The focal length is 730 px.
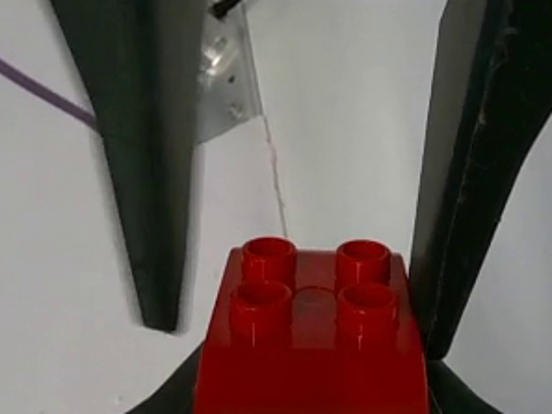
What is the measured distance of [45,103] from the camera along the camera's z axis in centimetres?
69.2

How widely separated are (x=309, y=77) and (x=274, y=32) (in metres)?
0.059

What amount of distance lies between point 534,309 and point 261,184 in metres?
0.214

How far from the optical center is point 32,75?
72.0cm

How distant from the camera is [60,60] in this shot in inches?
27.64

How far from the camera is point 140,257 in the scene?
0.110 m

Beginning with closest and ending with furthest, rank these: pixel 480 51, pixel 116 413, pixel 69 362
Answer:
pixel 480 51 < pixel 116 413 < pixel 69 362

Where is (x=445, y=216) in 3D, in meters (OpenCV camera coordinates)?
(0.024, 0.001, 0.103)

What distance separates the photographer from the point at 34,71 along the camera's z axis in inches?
28.31

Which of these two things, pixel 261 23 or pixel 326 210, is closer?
pixel 326 210

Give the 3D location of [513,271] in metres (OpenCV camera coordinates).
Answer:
(0.136, 0.037, 0.410)

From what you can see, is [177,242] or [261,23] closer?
[177,242]

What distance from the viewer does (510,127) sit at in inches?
3.69

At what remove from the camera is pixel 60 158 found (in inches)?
25.80

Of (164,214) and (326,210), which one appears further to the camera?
(326,210)

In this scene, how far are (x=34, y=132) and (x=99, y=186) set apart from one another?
115 mm

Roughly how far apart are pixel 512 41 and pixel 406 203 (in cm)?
37.9

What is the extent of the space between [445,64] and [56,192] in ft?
1.869

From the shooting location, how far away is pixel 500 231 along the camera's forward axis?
1.384 feet

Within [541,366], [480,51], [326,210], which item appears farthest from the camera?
[326,210]

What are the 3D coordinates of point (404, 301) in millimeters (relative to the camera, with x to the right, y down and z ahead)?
(21, 15, 117)

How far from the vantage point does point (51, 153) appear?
0.665 metres

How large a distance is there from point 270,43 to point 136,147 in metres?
0.487
